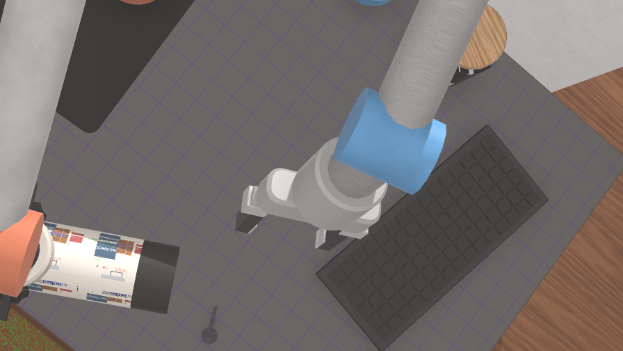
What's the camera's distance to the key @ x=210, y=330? About 111.6 cm
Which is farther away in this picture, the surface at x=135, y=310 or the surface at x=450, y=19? The surface at x=135, y=310
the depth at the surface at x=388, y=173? About 70.1 cm
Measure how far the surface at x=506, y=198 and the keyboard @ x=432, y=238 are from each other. About 11.5 cm
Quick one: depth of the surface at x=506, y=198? About 118.5 cm
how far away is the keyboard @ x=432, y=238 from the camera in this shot About 116.0 cm
